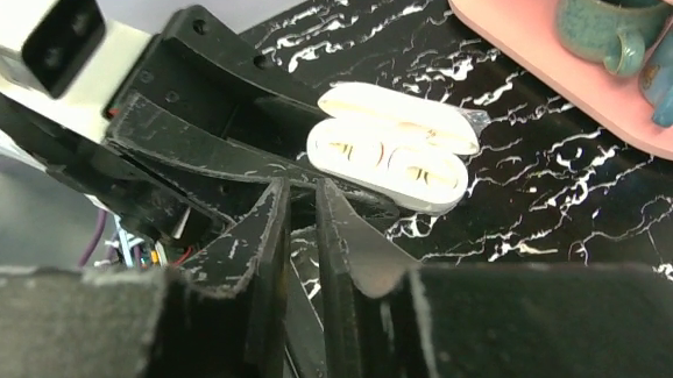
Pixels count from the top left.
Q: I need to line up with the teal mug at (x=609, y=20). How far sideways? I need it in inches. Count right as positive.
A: +11.8
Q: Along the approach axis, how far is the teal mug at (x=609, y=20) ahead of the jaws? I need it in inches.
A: 11.1
